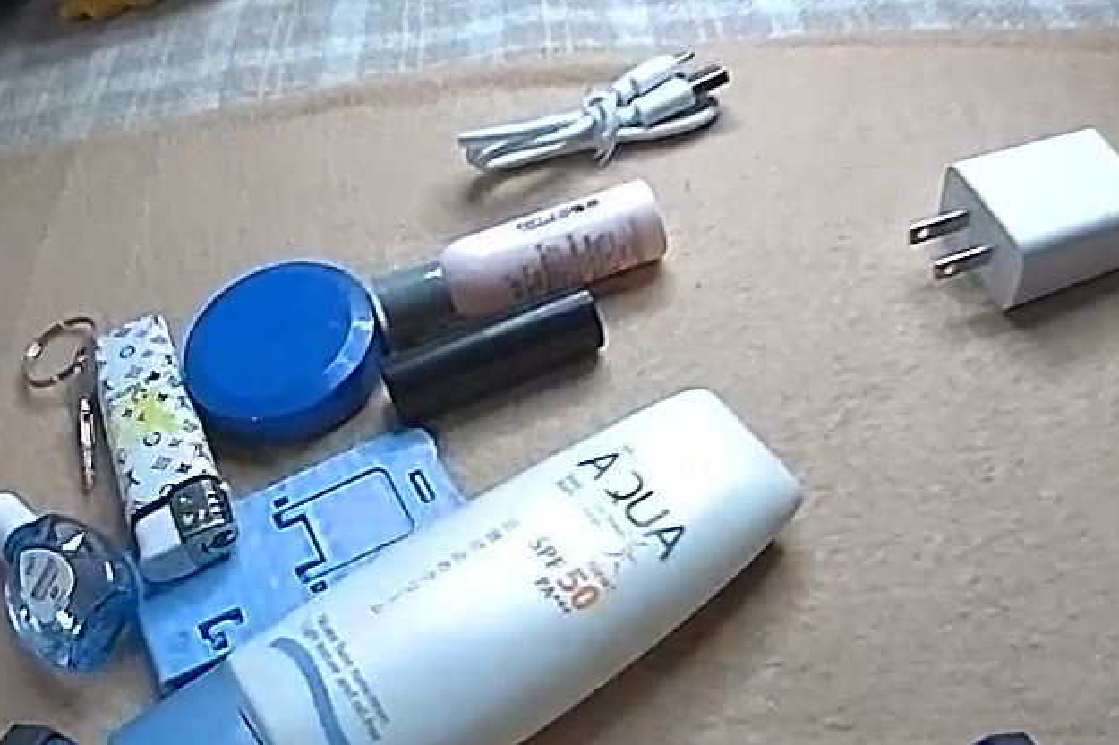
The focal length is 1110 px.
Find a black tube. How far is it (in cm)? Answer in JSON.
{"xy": [493, 351], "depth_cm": 25.4}
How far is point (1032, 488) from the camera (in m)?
0.227
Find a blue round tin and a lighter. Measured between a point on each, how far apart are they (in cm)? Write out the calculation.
Blue round tin: pixel (281, 346), depth ≈ 26.3 cm
Lighter: pixel (162, 468), depth ≈ 24.2 cm
Gap across the image ≈ 3.7 cm
Depth gap = 26.3 − 24.2 = 2.1 cm
Total distance = √(gap across the image² + depth gap²) = √(3.7² + 2.1²) = 4.3 cm
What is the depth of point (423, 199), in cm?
30.4
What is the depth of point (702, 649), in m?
0.218
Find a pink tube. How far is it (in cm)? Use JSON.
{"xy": [555, 262], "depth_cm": 26.4}
